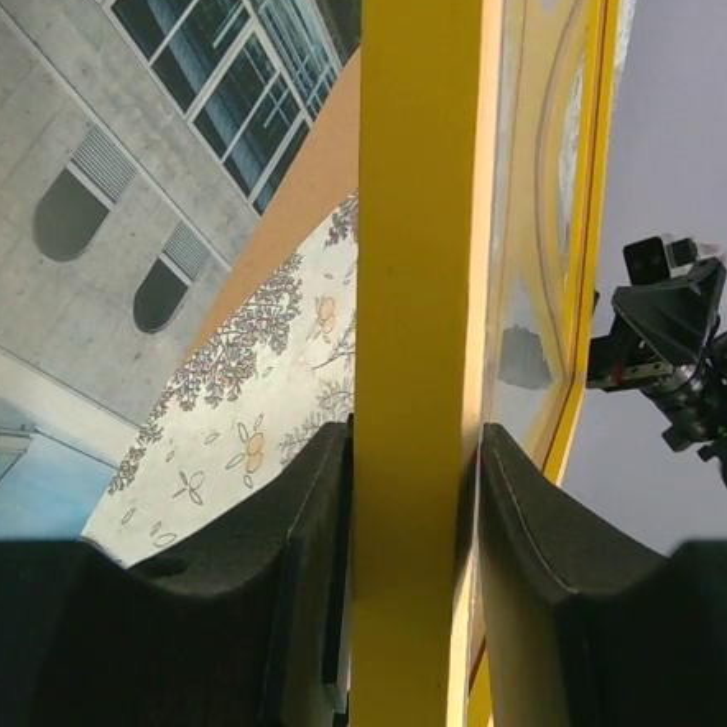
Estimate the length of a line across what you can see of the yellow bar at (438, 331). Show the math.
True size ≈ 1.9 cm
Endpoints: (358, 330), (483, 333)
Size in pixels = √((483 - 358)² + (333 - 330)²) = 125 px
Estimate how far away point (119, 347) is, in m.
0.183
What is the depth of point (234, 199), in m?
0.208
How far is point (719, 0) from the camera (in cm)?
68.7
